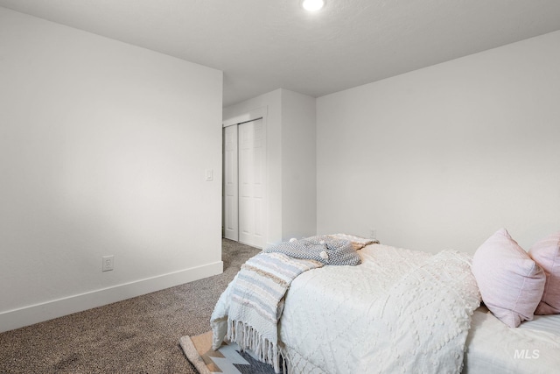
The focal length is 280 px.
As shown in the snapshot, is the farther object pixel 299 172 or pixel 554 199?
pixel 299 172

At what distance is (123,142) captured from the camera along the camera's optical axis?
2559 millimetres

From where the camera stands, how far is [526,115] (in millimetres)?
2584

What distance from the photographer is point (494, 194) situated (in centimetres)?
277

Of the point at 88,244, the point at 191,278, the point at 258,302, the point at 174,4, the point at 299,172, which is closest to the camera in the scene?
the point at 258,302

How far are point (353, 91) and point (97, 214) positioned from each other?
3392 millimetres

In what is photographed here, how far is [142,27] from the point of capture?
2305mm

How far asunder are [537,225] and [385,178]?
1529 millimetres

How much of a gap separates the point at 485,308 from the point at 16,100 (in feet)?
10.4

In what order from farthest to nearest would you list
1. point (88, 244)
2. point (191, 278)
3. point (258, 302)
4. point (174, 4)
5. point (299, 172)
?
point (299, 172) → point (191, 278) → point (88, 244) → point (174, 4) → point (258, 302)

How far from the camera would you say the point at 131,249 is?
8.58 feet

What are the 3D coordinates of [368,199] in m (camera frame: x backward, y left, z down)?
(-3.78, -1.20, 0.17)

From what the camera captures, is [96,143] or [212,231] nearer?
[96,143]

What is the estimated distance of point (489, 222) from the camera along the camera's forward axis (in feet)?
9.20

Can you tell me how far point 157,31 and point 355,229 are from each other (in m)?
3.22

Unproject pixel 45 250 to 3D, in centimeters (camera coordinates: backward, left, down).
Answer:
(-219, 184, 50)

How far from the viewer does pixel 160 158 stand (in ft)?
9.12

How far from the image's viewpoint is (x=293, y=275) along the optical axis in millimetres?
1547

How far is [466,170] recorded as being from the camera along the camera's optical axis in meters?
2.95

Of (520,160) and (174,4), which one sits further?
(520,160)

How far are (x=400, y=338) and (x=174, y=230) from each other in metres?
2.40

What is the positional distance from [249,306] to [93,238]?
1.66m

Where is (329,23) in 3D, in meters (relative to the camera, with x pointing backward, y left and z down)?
(-2.26, -0.40, -1.33)
